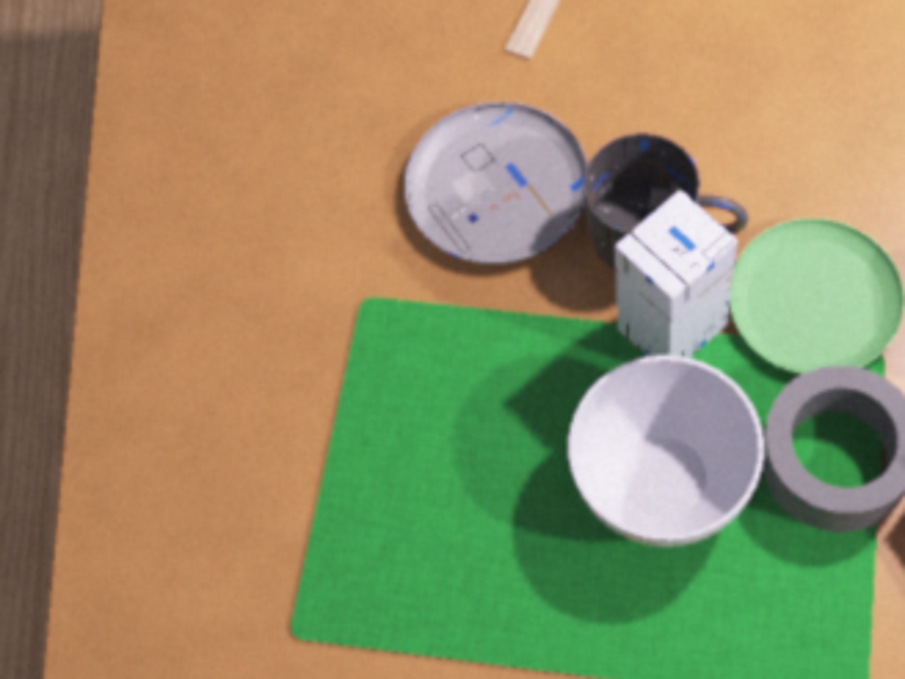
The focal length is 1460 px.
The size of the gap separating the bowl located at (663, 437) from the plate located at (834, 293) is 0.06 metres.
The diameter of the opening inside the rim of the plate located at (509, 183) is 0.15 metres.
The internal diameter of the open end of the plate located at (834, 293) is 0.13 metres.
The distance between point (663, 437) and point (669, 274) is 0.15 metres.
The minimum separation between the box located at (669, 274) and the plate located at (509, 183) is 0.08 metres.
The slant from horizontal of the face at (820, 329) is 0°.
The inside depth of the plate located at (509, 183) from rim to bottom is 0.01 metres.
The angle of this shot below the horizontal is 65°.
